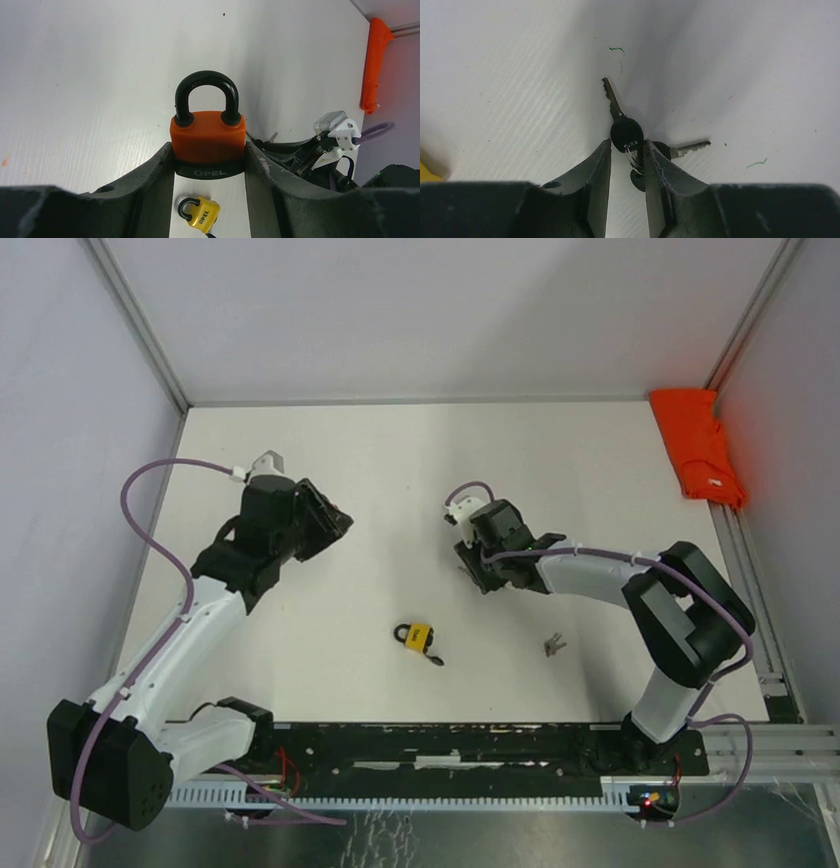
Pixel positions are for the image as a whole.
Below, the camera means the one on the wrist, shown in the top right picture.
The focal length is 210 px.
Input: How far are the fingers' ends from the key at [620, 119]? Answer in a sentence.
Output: The distance separating the key at [620, 119] from the fingertips is 1.8 centimetres.
